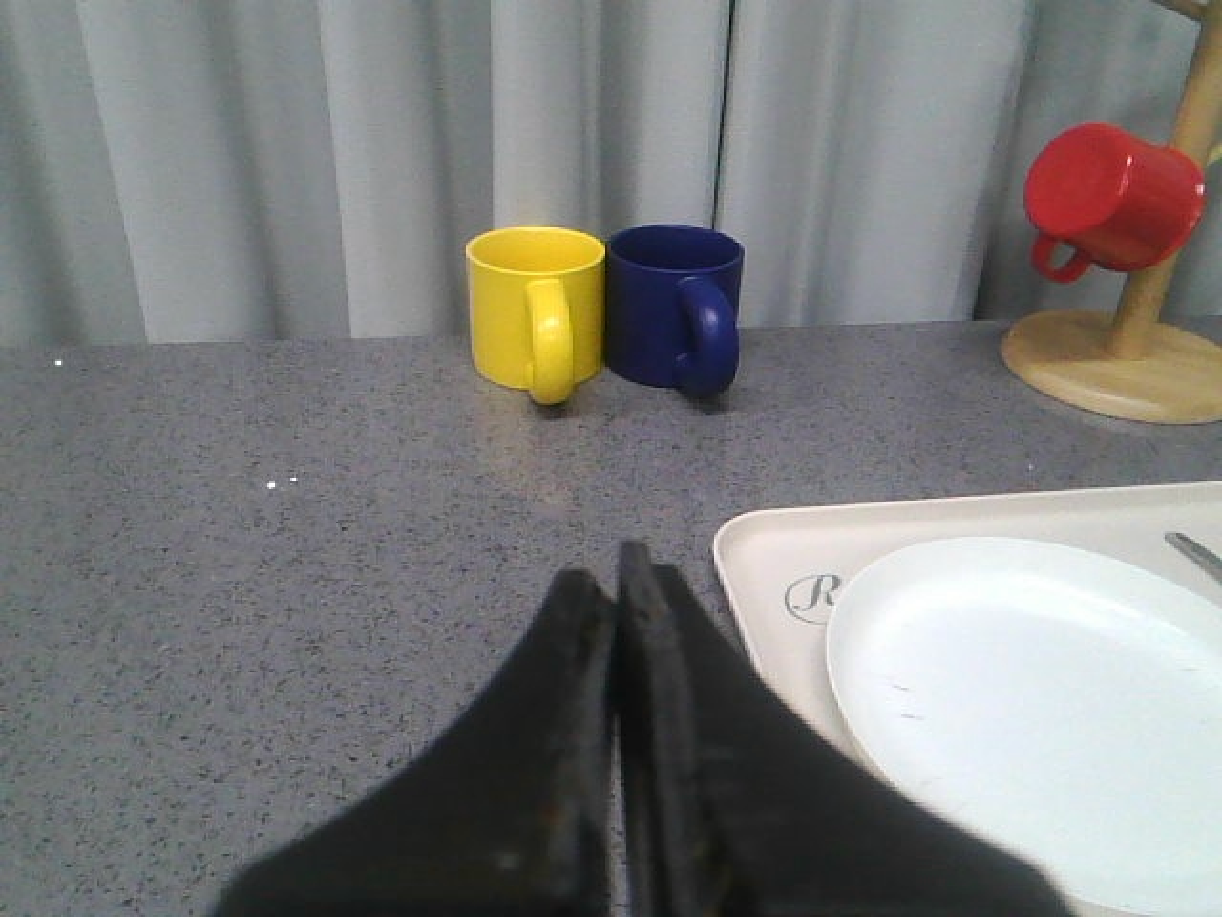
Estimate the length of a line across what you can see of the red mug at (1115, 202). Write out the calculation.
Actual span ≈ 8.3 cm
Edge pixels: (1107, 124), (1123, 270)
Apparent span = √((1123 − 1107)² + (270 − 124)²) = 147 px
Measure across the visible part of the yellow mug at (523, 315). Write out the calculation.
Actual span ≈ 8.4 cm
Edge pixels: (470, 315), (602, 315)
Apparent span = 602 − 470 = 132 px
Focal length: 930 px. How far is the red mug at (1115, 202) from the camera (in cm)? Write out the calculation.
Distance = focal length × actual span / apparent span = 930 × 8.3 / 147 = 52.5 cm
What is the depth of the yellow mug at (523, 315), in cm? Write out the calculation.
Distance = focal length × actual span / apparent span = 930 × 8.4 / 132 = 59.2 cm
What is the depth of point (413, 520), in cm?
47.4
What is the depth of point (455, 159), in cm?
63.3
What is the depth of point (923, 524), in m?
0.47
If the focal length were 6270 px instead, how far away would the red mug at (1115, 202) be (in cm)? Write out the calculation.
Distance = focal length × actual span / apparent span = 6270 × 8.3 / 147 = 354.0 cm
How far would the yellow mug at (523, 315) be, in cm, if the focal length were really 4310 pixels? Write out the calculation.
Distance = focal length × actual span / apparent span = 4310 × 8.4 / 132 = 274.3 cm
